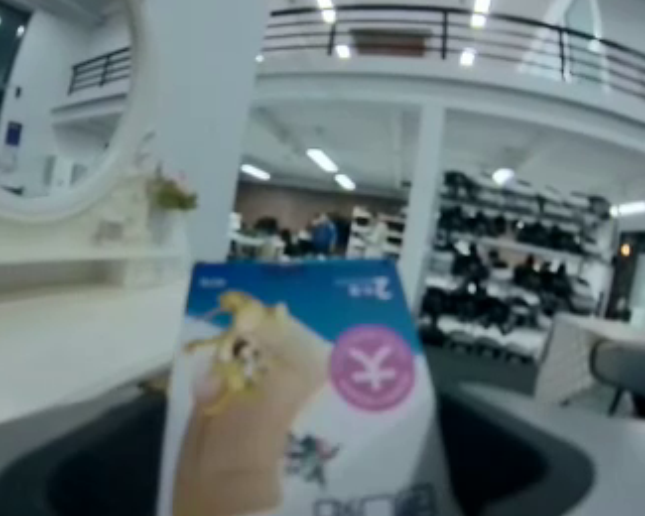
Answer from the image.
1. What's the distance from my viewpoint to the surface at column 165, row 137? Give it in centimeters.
About 76.2cm
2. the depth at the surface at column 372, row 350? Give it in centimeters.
About 9.4cm
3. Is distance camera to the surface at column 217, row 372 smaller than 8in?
Yes
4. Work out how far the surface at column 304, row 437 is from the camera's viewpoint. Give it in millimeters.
About 77mm
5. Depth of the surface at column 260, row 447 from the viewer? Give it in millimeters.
About 75mm
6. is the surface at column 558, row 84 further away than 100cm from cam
Yes
